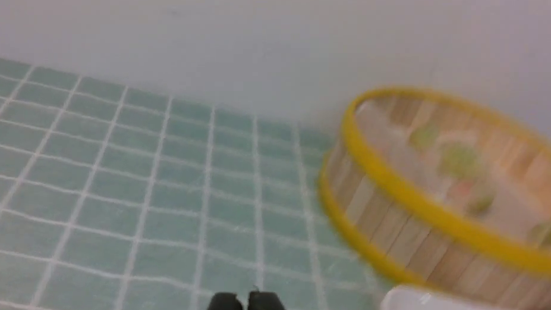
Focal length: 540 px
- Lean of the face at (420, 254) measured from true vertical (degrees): 0 degrees
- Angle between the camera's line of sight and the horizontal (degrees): 27 degrees
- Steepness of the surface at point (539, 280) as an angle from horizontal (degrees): 88 degrees
